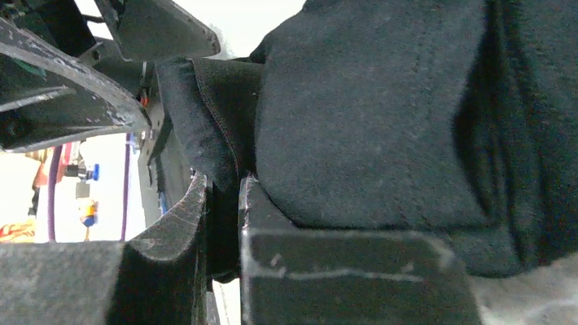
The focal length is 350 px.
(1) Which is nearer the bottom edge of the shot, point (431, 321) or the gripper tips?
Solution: point (431, 321)
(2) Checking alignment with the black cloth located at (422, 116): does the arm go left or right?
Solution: right
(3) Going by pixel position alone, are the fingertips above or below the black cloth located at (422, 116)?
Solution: below
